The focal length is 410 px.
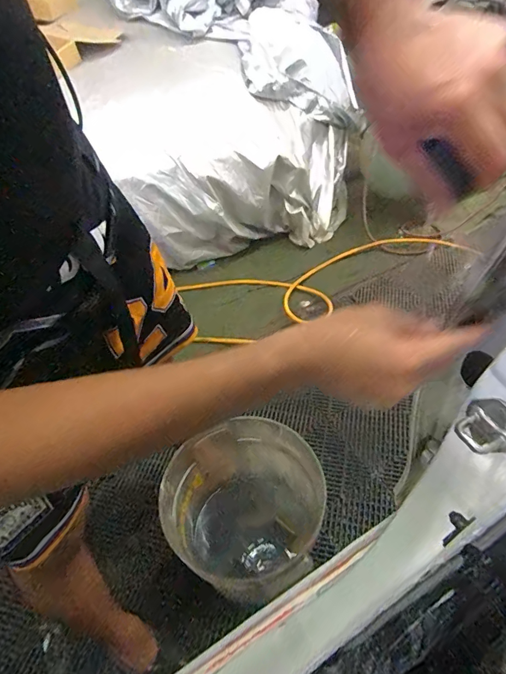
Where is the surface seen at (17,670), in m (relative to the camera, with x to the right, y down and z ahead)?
(-0.479, 0.677, 0.830)

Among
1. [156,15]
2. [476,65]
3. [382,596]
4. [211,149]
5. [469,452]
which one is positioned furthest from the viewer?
[156,15]

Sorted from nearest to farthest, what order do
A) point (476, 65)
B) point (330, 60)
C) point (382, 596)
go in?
point (476, 65) → point (382, 596) → point (330, 60)

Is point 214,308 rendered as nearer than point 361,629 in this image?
No

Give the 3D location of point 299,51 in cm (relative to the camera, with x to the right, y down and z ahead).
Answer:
(17.4, -106.8, 152.8)

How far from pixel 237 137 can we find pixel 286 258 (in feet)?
1.729

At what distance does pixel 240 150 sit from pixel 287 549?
129.3 cm

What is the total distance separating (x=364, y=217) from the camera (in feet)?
6.120

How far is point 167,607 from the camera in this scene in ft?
2.761

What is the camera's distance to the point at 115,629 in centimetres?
78.2

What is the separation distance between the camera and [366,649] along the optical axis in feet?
1.505

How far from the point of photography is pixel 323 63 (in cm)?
166.6

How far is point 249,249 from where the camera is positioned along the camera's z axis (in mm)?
1815

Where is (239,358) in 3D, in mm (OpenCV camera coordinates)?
(-10, 16, 316)

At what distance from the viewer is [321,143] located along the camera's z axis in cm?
176.6

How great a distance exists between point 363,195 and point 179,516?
5.103 ft

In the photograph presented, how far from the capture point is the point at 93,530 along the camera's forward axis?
0.897m

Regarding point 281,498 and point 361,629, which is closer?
point 361,629

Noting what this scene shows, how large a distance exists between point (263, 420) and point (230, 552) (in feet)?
1.004

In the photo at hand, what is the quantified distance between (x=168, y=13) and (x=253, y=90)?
0.434 m

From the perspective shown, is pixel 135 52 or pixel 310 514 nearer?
pixel 310 514

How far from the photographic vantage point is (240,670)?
57.2 cm

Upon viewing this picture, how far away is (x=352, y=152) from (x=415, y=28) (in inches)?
68.31
